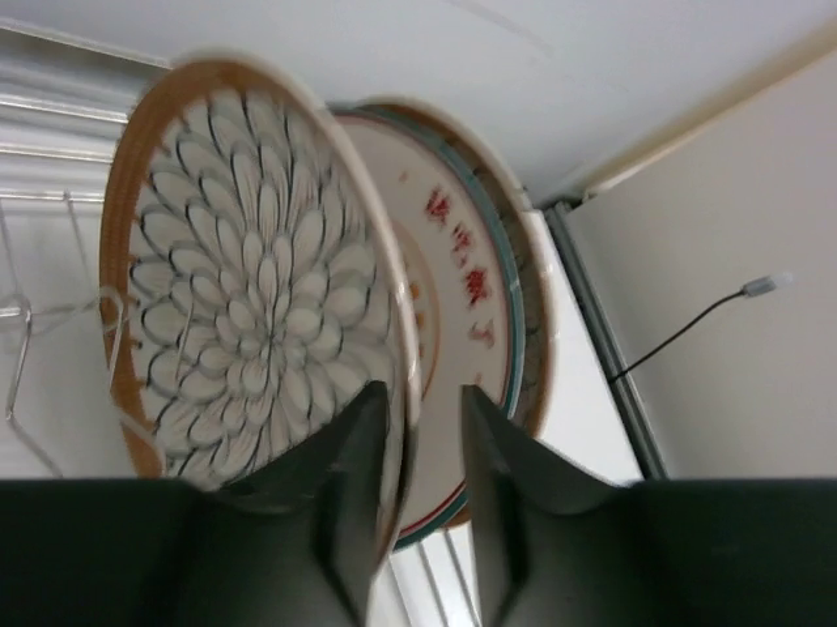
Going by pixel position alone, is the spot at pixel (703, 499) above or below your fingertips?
The spot at pixel (703, 499) appears below the fingertips in the camera image.
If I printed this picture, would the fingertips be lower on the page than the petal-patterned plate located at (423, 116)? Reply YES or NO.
YES.
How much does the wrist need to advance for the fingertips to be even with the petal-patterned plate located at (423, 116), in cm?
11.4 centimeters more.
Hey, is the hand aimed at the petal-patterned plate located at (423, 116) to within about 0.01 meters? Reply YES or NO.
NO
